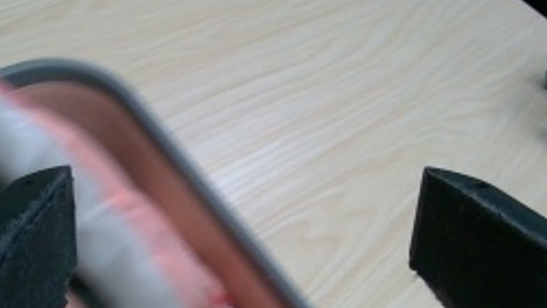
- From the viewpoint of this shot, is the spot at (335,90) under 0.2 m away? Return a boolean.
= false
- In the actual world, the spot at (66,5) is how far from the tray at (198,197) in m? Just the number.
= 0.243
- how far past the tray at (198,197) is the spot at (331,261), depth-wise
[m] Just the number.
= 0.106
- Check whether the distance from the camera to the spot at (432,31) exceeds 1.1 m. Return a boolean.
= false
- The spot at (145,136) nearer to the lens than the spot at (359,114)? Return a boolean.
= true
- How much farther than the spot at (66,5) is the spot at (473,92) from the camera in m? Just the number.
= 0.117
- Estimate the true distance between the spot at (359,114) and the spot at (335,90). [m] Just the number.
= 0.028
